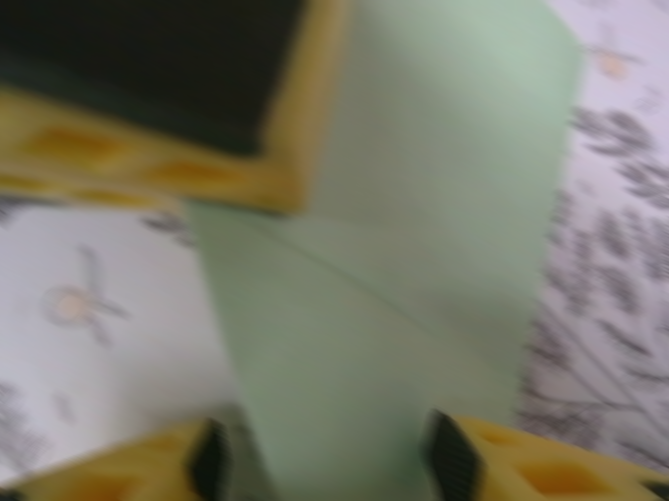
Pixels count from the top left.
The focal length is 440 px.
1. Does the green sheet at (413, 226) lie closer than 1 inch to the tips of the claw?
no
